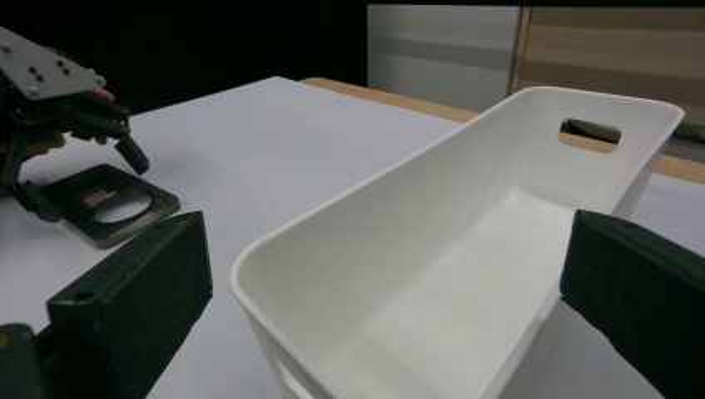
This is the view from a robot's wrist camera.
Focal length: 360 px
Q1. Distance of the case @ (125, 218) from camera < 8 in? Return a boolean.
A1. False

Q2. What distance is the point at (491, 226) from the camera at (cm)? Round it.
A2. Roughly 29 cm.

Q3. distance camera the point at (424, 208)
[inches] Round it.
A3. Looks like 9 in.

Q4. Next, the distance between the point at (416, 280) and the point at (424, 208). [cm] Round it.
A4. Roughly 5 cm.

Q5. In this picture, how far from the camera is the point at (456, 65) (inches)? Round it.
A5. 62 in or so.

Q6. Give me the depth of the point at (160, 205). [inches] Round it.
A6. 13 in.

